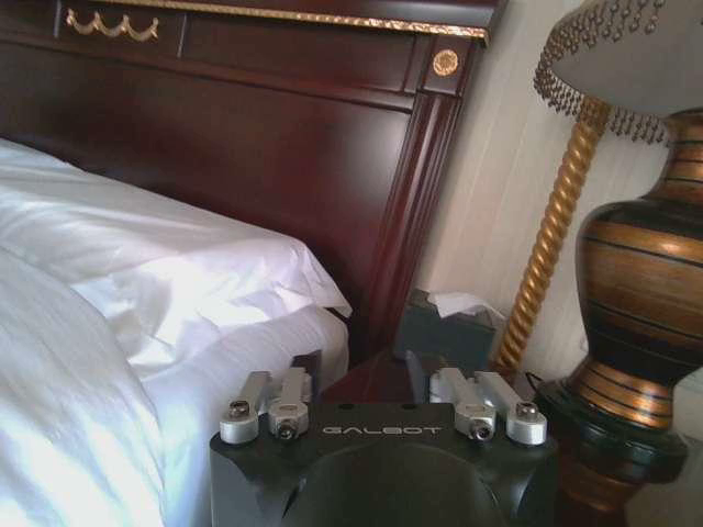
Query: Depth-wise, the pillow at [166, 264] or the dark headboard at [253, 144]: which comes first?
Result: The pillow
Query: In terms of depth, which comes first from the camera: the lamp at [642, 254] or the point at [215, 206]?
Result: The lamp at [642, 254]
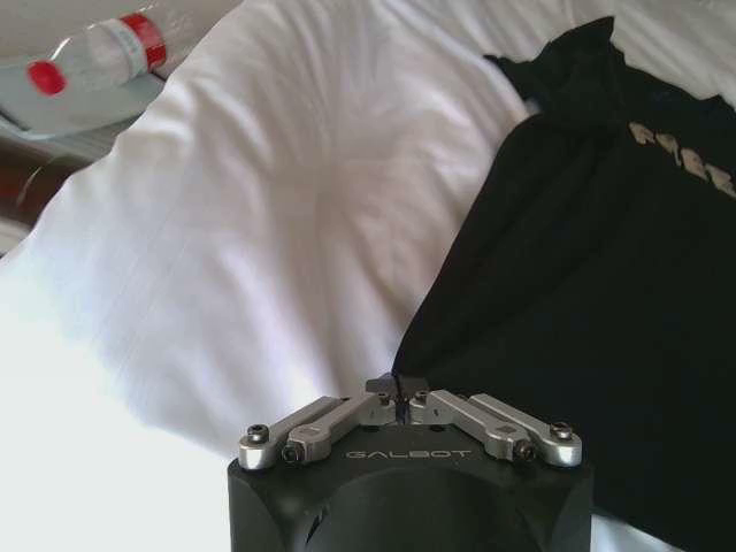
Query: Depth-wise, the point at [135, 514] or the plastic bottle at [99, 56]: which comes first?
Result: The point at [135, 514]
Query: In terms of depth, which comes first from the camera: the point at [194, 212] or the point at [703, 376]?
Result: The point at [194, 212]
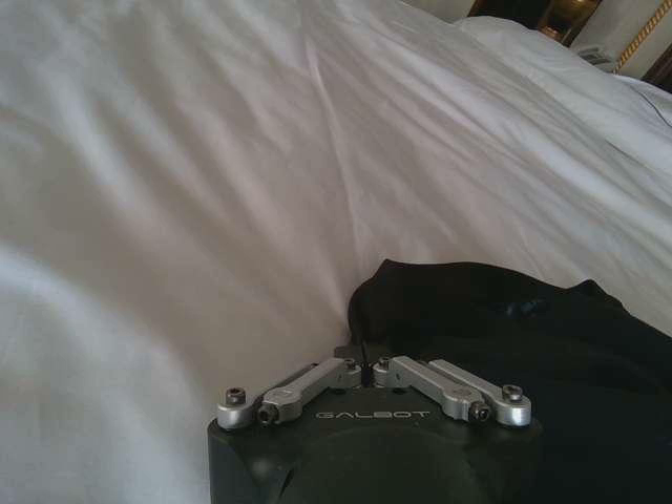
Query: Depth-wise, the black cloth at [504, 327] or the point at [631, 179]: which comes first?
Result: The black cloth at [504, 327]
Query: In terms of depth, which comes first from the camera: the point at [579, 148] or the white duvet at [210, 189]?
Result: The white duvet at [210, 189]
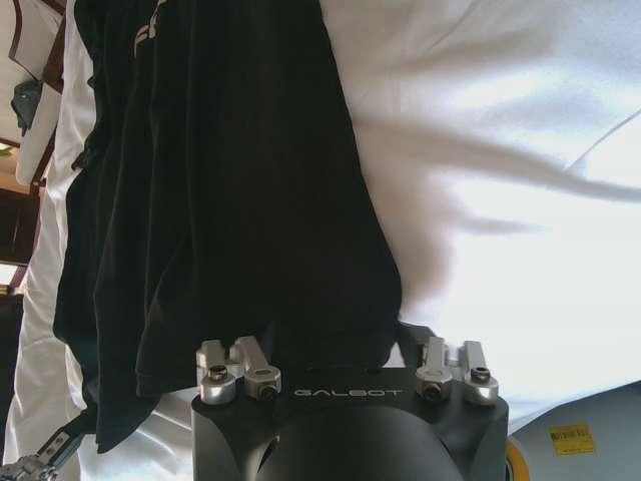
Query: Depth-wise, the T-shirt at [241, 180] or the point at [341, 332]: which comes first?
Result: The point at [341, 332]
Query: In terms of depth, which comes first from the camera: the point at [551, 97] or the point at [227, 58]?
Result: The point at [551, 97]
